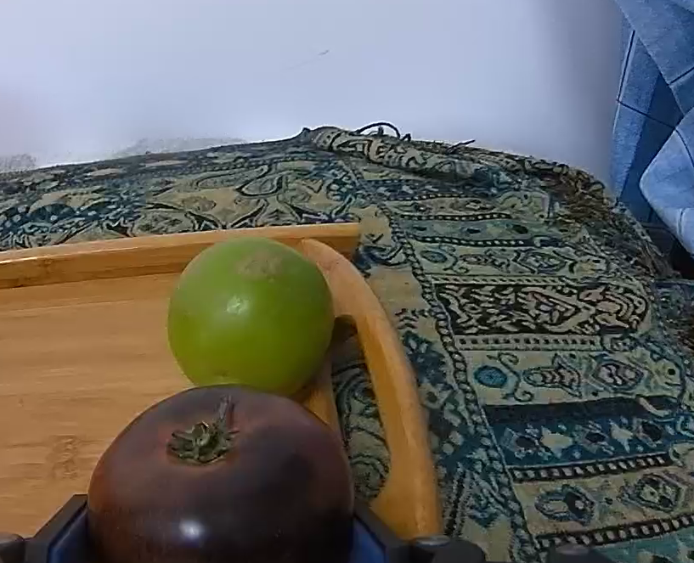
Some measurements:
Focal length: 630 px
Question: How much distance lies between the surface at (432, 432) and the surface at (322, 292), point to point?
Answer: 6.8 cm

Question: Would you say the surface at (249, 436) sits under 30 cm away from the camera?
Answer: Yes

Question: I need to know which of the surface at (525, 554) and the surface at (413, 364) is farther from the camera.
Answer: The surface at (413, 364)

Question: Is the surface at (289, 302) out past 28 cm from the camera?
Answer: No

